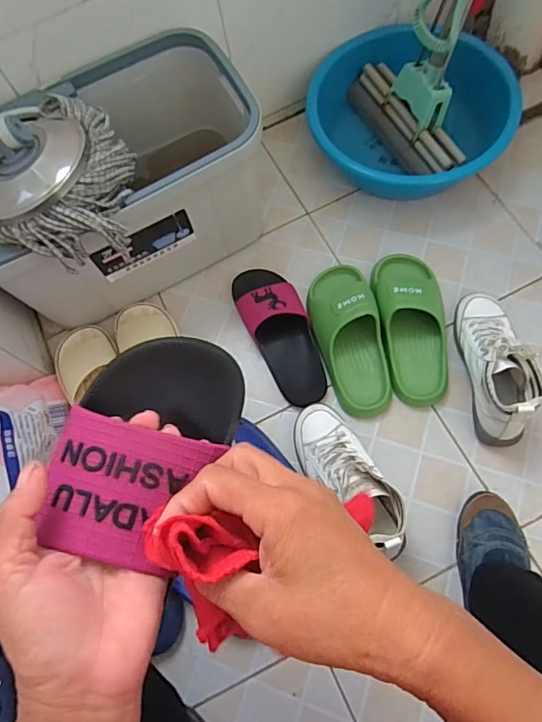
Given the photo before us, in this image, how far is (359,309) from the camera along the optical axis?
2.368ft

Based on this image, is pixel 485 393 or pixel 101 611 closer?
pixel 101 611

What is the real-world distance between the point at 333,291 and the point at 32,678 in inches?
26.32

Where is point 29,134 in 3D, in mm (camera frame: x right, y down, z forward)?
(-281, -263, 568)

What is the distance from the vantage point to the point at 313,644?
199 mm

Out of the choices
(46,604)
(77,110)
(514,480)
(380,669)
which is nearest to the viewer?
(380,669)

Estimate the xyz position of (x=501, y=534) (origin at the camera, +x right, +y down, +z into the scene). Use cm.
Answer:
(29.6, 22.2, 62.7)

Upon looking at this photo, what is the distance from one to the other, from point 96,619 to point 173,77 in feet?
2.557

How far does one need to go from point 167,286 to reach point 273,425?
1.024ft

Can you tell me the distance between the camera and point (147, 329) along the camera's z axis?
0.811 meters

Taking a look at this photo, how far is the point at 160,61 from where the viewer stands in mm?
736

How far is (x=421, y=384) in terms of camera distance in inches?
28.75

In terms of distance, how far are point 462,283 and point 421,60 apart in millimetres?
369

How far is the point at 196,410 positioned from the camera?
0.301 metres

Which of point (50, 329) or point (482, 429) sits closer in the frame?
point (482, 429)

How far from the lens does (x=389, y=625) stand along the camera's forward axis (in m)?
0.198

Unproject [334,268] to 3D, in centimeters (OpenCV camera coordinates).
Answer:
(10.7, -15.6, 82.0)

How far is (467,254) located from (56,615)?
2.660ft

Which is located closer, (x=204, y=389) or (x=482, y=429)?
(x=204, y=389)

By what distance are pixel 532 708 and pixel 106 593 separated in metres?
0.192

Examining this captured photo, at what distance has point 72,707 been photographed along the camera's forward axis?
217 mm

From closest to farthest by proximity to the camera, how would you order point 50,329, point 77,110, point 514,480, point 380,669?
point 380,669 < point 77,110 < point 514,480 < point 50,329

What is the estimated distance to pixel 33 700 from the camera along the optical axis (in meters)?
0.219
